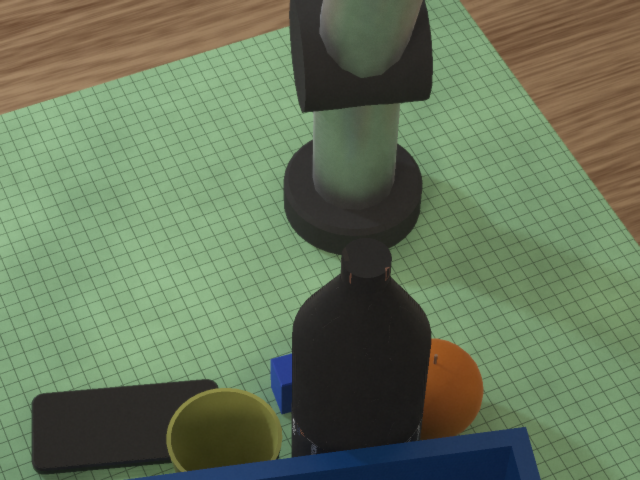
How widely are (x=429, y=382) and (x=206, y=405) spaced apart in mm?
167

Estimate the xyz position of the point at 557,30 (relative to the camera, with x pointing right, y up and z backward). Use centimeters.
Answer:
(37.8, 33.3, -257.0)

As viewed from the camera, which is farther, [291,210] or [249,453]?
[291,210]

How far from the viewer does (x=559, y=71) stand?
98.94 inches

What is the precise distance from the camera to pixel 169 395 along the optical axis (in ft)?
4.108

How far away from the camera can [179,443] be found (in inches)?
45.01

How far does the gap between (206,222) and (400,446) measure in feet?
1.286

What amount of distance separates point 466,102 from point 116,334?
0.393 metres

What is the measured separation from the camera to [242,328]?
51.29 inches

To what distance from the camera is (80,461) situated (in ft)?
3.984

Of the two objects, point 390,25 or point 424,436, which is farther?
point 424,436

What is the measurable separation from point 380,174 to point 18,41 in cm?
135.6

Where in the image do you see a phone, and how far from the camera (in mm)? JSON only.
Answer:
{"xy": [106, 425], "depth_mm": 1234}

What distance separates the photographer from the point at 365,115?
1.247 m

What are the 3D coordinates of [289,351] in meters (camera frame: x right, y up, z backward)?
(-0.024, -0.089, -1.289)

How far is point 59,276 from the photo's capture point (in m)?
1.333

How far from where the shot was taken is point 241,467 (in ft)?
3.371

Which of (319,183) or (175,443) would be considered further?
(319,183)
